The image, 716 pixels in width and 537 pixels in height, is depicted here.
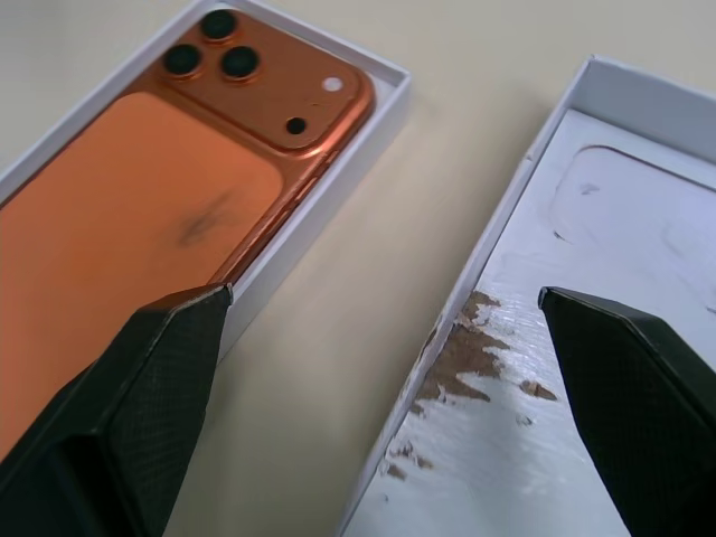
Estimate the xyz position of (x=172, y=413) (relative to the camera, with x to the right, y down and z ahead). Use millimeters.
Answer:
(-28, 23, 70)

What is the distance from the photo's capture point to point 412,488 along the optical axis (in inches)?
4.28

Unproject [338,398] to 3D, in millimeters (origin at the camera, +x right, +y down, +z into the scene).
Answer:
(-4, 38, 129)

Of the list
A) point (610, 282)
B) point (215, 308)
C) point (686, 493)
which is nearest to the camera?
point (686, 493)

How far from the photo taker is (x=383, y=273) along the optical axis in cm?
14.5

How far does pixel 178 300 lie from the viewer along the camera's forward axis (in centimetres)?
8.2

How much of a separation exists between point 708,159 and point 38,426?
7.61 inches

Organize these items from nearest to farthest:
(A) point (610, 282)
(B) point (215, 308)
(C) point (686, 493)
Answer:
(C) point (686, 493) → (B) point (215, 308) → (A) point (610, 282)

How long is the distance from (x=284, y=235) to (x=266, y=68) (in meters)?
0.07

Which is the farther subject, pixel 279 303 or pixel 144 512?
pixel 279 303

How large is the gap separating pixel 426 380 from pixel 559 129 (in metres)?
0.10

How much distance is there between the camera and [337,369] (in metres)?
0.13

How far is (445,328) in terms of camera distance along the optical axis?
0.12 meters

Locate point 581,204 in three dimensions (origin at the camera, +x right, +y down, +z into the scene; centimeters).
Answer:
(7.5, -2.1, 14.3)

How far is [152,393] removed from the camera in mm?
64

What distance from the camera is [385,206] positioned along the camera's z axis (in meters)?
0.15

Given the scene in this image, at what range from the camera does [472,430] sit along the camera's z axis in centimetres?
11.4

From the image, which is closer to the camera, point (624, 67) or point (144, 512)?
point (144, 512)

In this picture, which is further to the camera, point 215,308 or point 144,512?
point 215,308

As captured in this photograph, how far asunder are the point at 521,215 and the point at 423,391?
66 mm

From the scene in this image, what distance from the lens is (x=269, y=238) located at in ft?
0.44

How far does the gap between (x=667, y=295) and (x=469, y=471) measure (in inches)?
3.16

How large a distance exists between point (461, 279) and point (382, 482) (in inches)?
2.22
